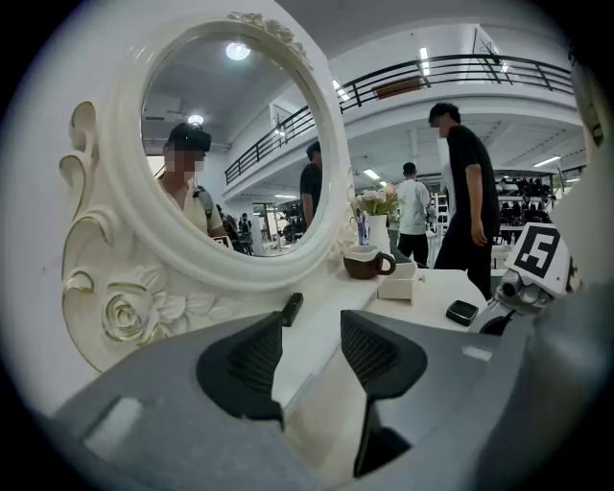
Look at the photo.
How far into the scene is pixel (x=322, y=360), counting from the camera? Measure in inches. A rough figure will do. about 6 inches
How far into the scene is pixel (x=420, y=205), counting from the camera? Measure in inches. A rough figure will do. about 61 inches
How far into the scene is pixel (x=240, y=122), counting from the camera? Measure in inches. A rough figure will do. about 136 inches
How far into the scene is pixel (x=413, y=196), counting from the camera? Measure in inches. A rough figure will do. about 62 inches
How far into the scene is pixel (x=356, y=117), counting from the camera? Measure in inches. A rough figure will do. about 78 inches
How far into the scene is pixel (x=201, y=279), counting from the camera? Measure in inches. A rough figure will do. about 6 inches
